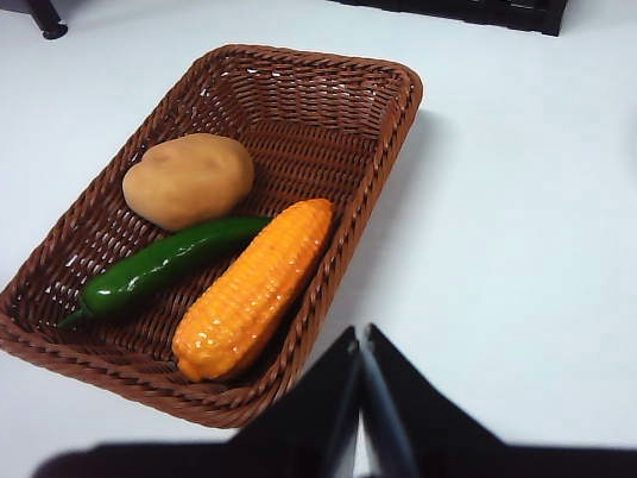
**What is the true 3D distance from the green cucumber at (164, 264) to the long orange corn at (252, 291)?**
Straight line: 76 mm.

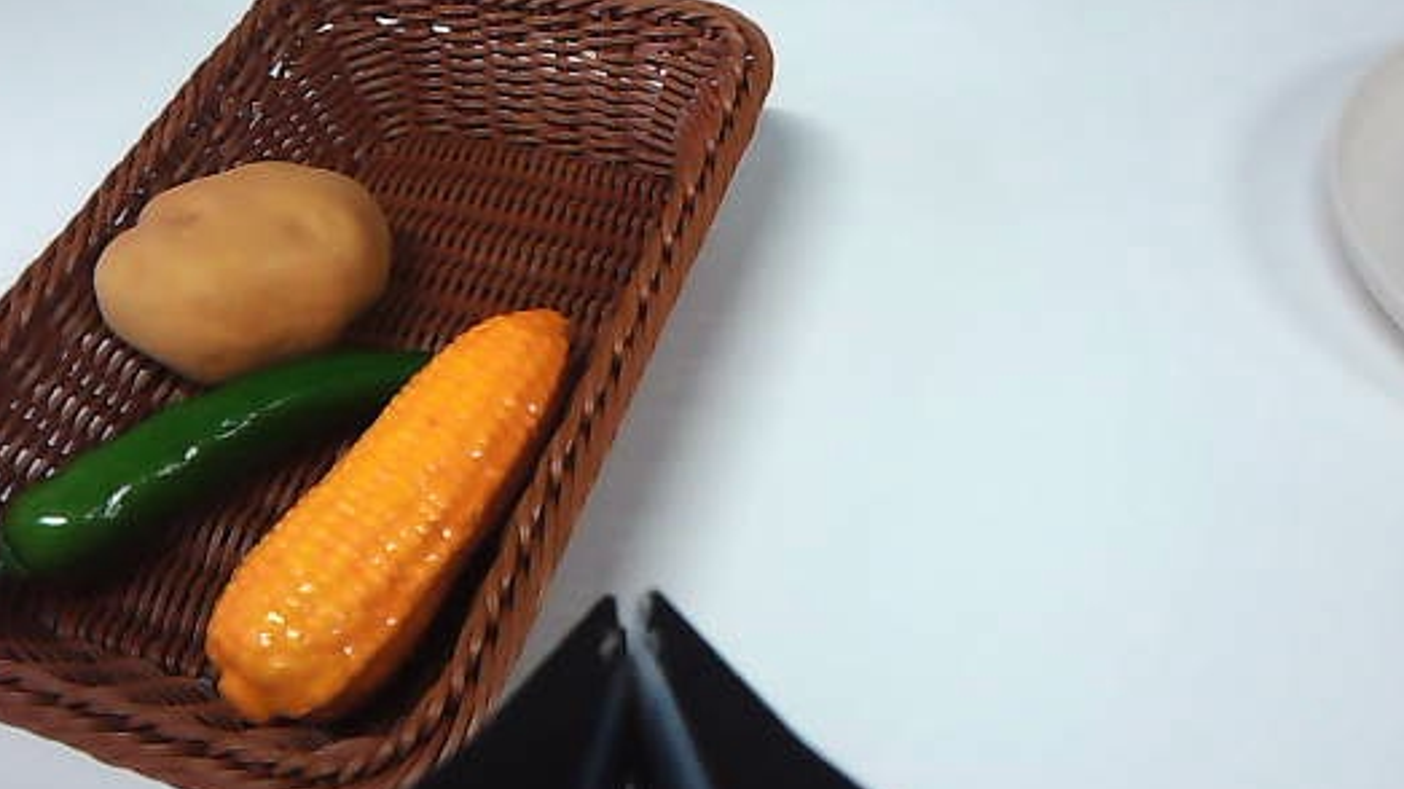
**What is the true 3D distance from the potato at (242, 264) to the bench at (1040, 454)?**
Straight line: 250 mm.

